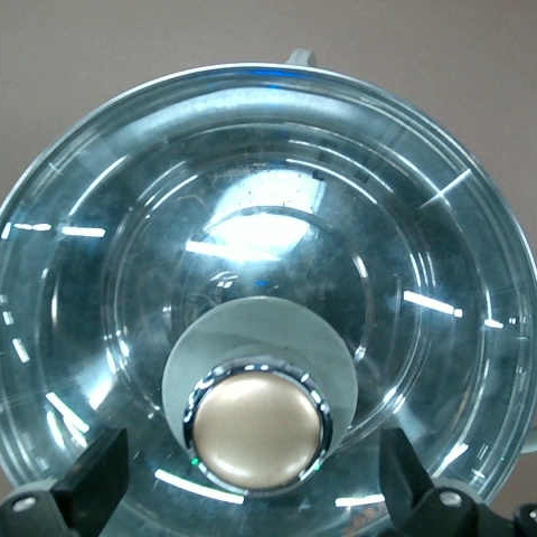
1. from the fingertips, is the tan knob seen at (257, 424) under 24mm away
no
